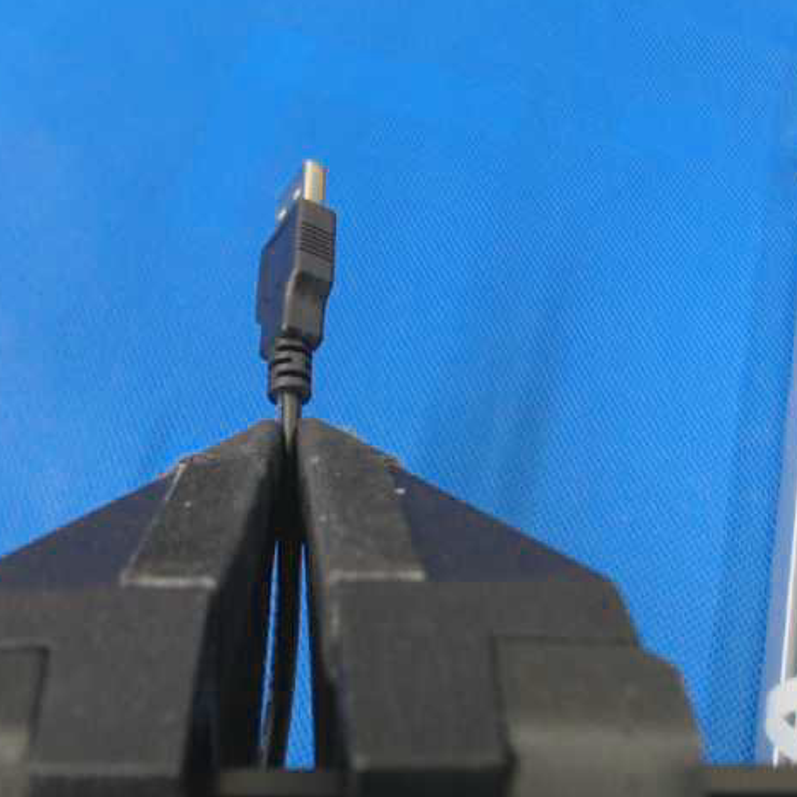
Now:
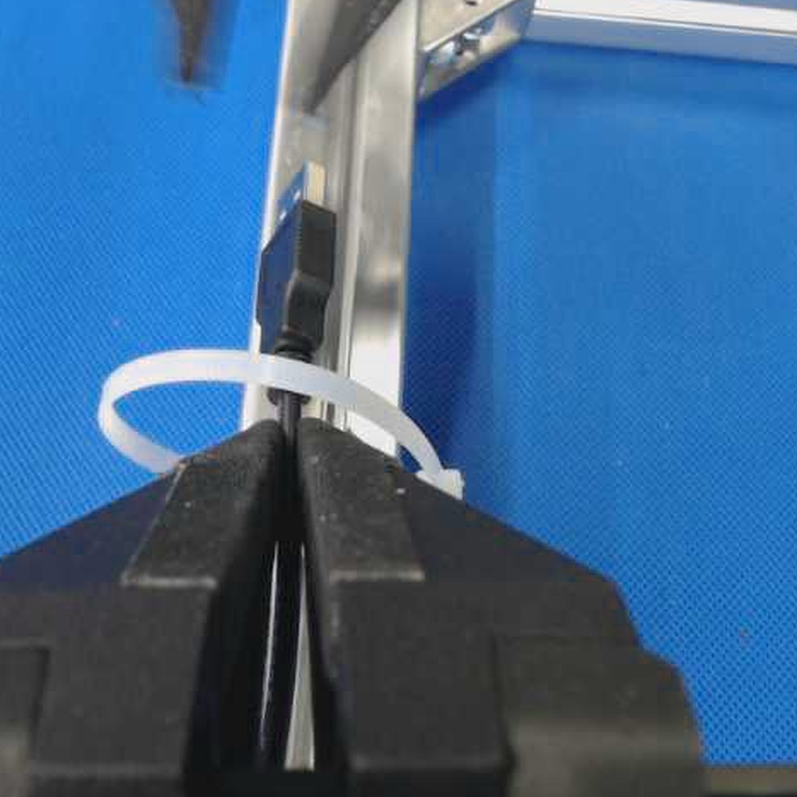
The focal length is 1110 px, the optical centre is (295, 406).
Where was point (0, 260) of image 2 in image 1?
[506, 431]
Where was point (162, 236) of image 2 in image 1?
[675, 432]
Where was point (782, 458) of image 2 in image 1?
out of view
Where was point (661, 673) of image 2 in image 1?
on the gripper
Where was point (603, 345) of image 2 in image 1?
out of view
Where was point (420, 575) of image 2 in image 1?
on the gripper
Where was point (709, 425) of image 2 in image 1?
out of view
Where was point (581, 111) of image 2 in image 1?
out of view
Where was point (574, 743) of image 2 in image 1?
on the gripper
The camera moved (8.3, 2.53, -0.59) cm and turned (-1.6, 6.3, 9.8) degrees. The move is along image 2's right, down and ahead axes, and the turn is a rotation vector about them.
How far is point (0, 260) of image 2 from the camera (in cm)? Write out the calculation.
In image 1: (506, 431)
Lens distortion: small
Corrected for the turn = (506, 431) rotated by (1.6, -6.3, -9.8) degrees = (381, 375)
Disparity in x = 381 − 0 = 381 px
Pixels from centre = 381 − 295 = 86 px
Depth = (focal length × move right − pixels from centre × move ahead) ÷ disparity = (1110 × 8.3 − 86 × (-0.59)) ÷ 381 = (9213 − (-50.74)) ÷ 381 = 9263.74 ÷ 381 = 24.3 cm
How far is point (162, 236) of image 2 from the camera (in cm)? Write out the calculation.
In image 1: (675, 432)
Lens distortion: small
Corrected for the turn = (675, 432) rotated by (1.6, -6.3, -9.8) degrees = (540, 348)
Disparity in x = 540 − 162 = 378 px
Pixels from centre = 540 − 295 = 245 px
Depth = (focal length × move right − pixels from centre × move ahead) ÷ disparity = (1110 × 8.3 − 245 × (-0.59)) ÷ 378 = (9213 − (-144.55)) ÷ 378 = 9357.55 ÷ 378 = 24.8 cm
